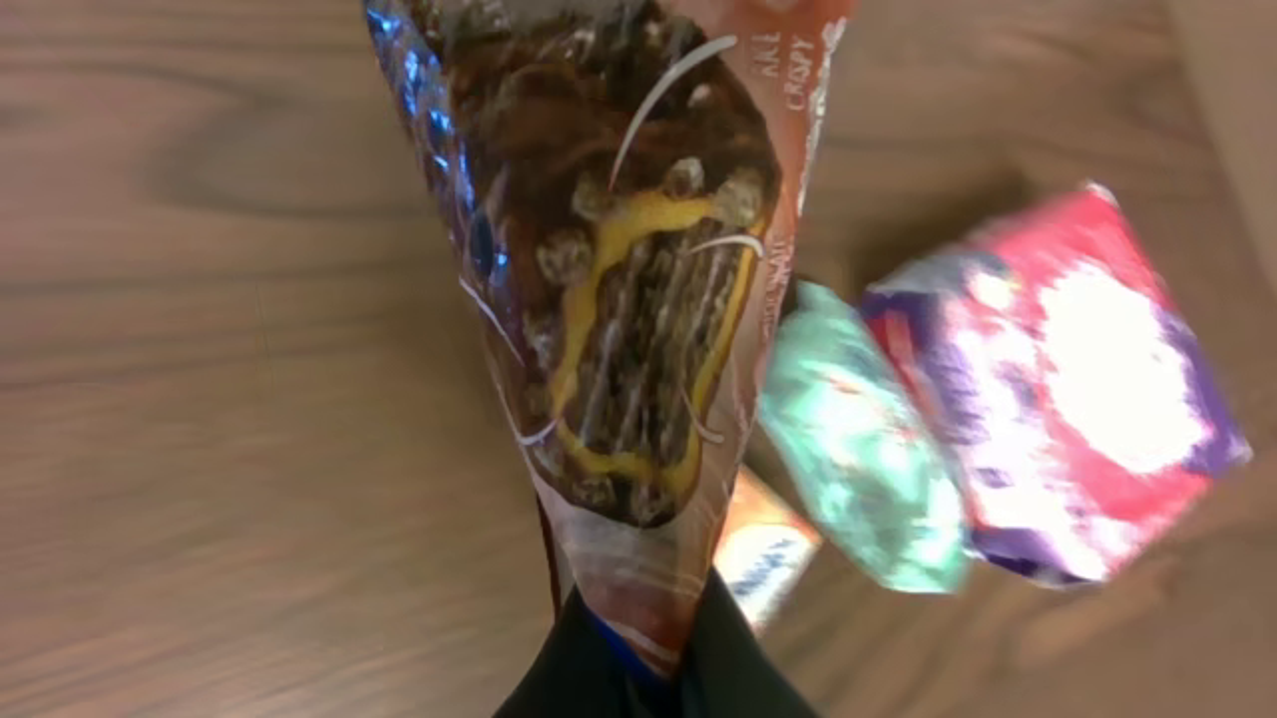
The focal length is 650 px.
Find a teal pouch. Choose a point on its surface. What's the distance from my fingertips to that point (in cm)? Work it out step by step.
Where the fingertips would meet: pixel (630, 593), depth: about 9.5 cm
Teal pouch: pixel (866, 461), depth: about 23.3 cm
Forward = object depth - fingertip depth = 23.3 - 9.5 = 13.8 cm
Right of the fingertips: about 8.5 cm
Down from the fingertips: about 0.3 cm
Total distance = sqrt(forward^2 + right^2 + down^2) = sqrt(13.8^2 + 8.5^2 + 0.3^2) = 16.2 cm
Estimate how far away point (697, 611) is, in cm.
7.0
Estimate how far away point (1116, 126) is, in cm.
38.4
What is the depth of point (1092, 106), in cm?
38.0
